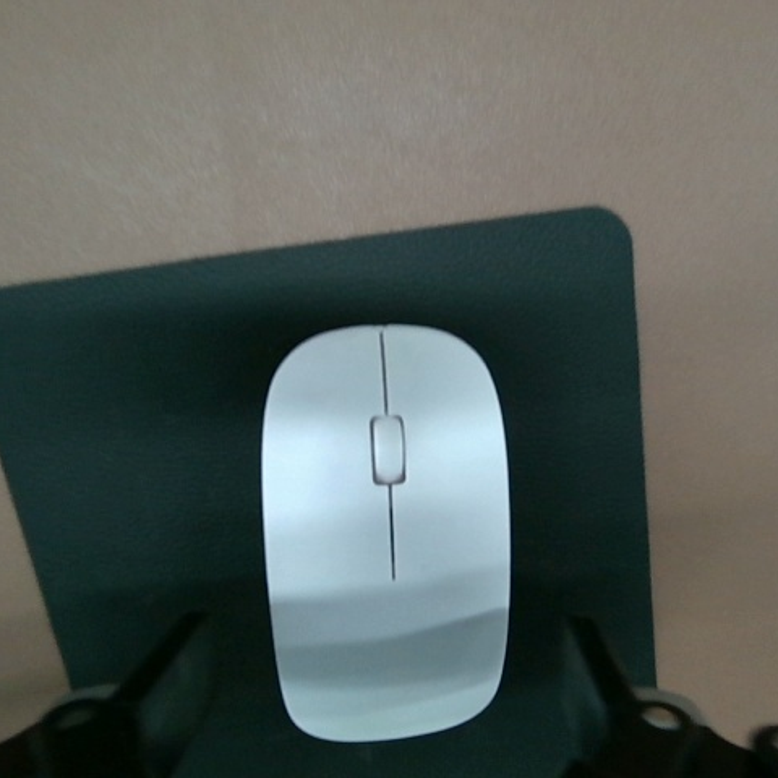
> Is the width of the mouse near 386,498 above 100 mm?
no
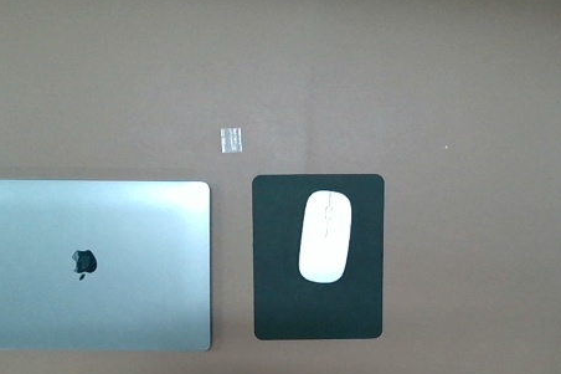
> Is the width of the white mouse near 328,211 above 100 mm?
no
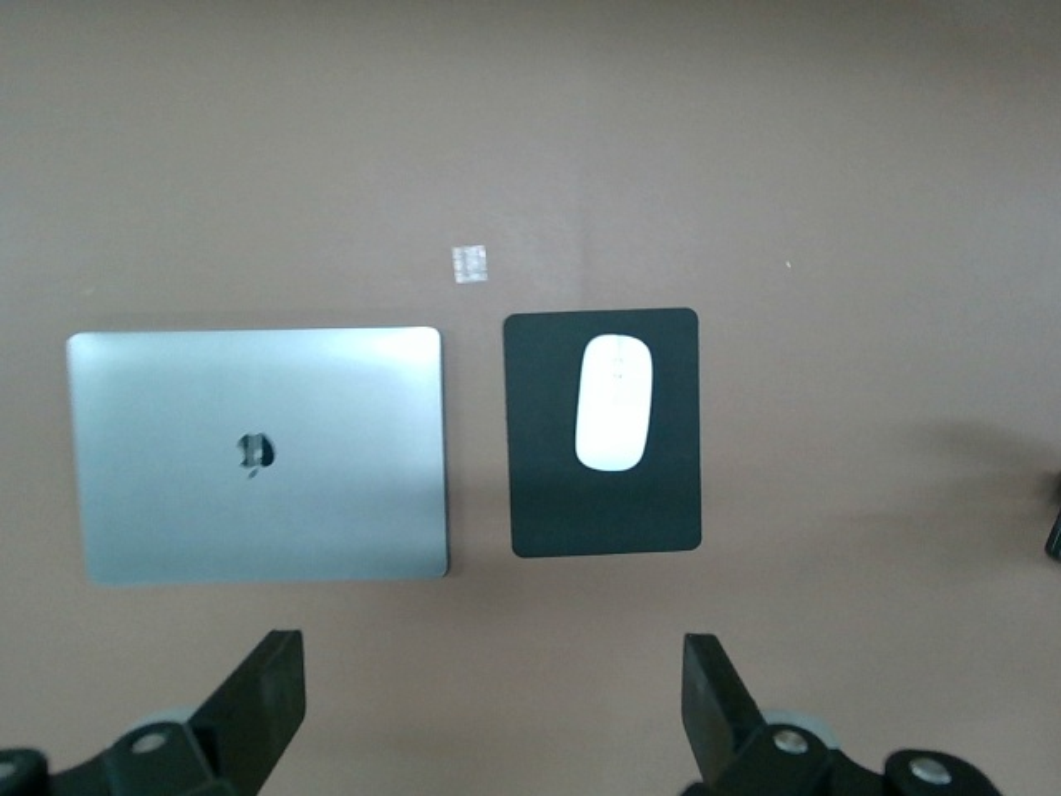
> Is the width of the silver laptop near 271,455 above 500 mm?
no
